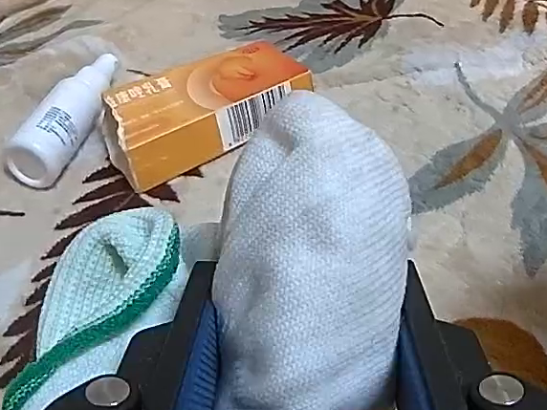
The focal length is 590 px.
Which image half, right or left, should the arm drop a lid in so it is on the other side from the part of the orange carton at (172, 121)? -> right
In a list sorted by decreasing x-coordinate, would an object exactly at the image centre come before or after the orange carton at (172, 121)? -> before
